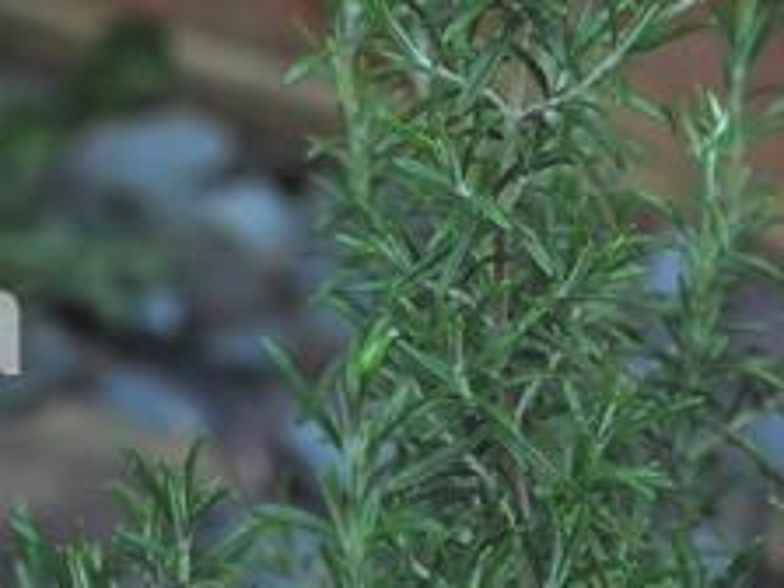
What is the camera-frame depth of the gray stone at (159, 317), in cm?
330.7
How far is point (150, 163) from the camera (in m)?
3.52
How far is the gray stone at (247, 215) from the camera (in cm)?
343.6
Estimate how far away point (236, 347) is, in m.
3.26
